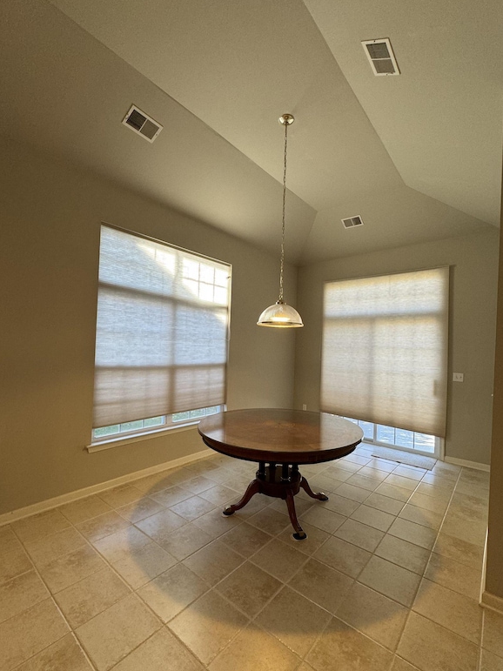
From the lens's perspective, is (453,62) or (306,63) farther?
(306,63)

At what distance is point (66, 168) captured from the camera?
274 cm

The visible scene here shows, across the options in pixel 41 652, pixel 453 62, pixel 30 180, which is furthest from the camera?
pixel 30 180

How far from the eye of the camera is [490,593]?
1.57 meters

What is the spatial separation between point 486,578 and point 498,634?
0.82 ft

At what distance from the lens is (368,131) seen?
8.71 feet

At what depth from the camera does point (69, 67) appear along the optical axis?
2.11m

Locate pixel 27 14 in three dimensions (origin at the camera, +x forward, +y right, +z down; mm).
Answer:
(1827, -1318, -1889)

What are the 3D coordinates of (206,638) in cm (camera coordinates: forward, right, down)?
(140, -22, 151)

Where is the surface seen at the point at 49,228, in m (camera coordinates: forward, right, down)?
(2.62, -1.76, -0.92)

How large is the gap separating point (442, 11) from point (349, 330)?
3657mm

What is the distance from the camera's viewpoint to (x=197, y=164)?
121 inches

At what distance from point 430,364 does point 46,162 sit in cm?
484

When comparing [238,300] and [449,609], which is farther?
[238,300]

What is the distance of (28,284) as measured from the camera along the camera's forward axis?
2.50m

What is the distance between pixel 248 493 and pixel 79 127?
340 cm

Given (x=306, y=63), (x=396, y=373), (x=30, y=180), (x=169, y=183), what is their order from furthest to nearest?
(x=396, y=373) > (x=169, y=183) > (x=30, y=180) > (x=306, y=63)

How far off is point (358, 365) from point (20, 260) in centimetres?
436

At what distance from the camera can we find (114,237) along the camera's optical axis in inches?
121

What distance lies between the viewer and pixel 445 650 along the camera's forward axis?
1.32 meters

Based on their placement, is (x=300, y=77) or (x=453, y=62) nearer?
(x=453, y=62)

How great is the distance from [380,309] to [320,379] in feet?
5.11

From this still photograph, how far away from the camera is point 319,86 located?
7.49 feet
